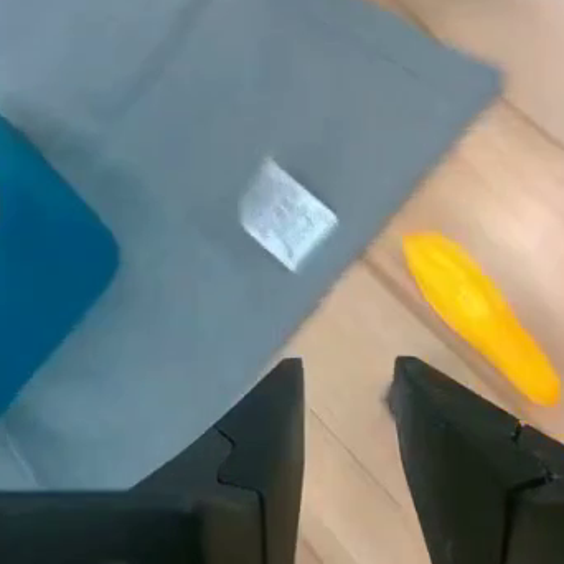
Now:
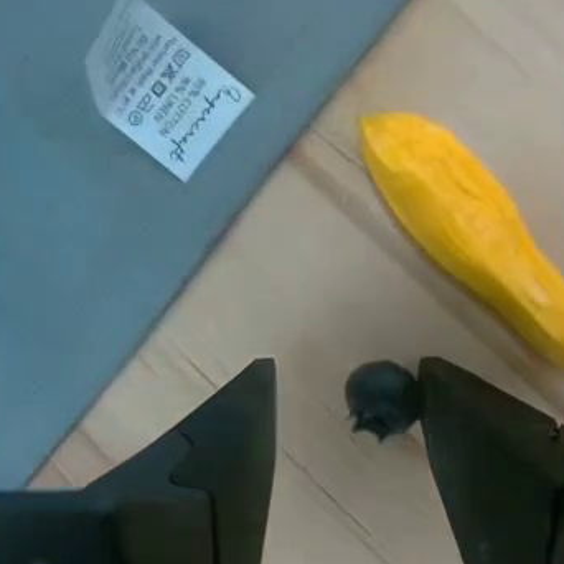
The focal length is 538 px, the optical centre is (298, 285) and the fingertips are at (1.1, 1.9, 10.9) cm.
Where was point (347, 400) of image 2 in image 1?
[391, 416]
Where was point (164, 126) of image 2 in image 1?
[281, 236]
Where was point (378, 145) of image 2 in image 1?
[414, 252]
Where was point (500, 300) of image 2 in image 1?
[494, 355]
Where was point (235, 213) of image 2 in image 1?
[325, 292]
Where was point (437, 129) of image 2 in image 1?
[451, 242]
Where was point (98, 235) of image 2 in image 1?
[236, 303]
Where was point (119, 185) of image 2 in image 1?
[252, 272]
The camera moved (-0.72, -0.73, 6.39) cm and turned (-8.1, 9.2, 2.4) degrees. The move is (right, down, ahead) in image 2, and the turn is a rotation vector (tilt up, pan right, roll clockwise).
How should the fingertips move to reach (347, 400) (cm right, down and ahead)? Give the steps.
Match in image 1: (391, 416)
Lens distortion: small
Without the rotation = (391, 416) rotated by (8.1, -9.2, -2.4) degrees = (306, 334)
Shift in y = 334 - 400 = -66 px
Pixels from centre = 334 - 285 = 49 px
Depth = (focal length * move down - pixels from centre * move ahead) / shift = (538 * (-0.73) - 49 * 6.39) / (-66) = (-392.74 - 313.11) / (-66) = -705.85 / (-66) = 10.7 cm
Right of the camera = (x - centre x) * depth / focal length = (347 - 298) * 10.7 / 538 = 1.0 cm
Down from the camera = (y - centre y) * depth / focal length = (400 - 285) * 10.7 / 538 = 2.3 cm
Offset = (right, down, depth) - fingertips = (1.0, 2.3, 10.7) - (1.1, 1.9, 10.9) = (-0.1, 0.4, -0.2) cm
If I closed now, would that point be between the fingertips? yes
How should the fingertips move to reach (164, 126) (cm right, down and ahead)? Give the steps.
Match in image 1: (281, 236)
Lens distortion: small
Without the rotation = (281, 236) rotated by (8.1, -9.2, -2.4) degrees = (188, 159)
Shift in y = 159 - 126 = 33 px
Pixels from centre = 159 - 285 = -126 px
Depth = (focal length * move down - pixels from centre * move ahead) / shift = (538 * (-0.73) - (-126) * 6.39) / 33 = (-392.74 - (-805.14)) / 33 = 412.4 / 33 = 12.5 cm
Right of the camera = (x - centre x) * depth / focal length = (164 - 298) * 12.5 / 538 = -3.1 cm
Down from the camera = (y - centre y) * depth / focal length = (126 - 285) * 12.5 / 538 = -3.7 cm
Offset = (right, down, depth) - fingertips = (-3.1, -3.7, 12.5) - (1.1, 1.9, 10.9) = (-4.2, -5.6, 1.6) cm
If I closed now, would that point be between the fingertips? no
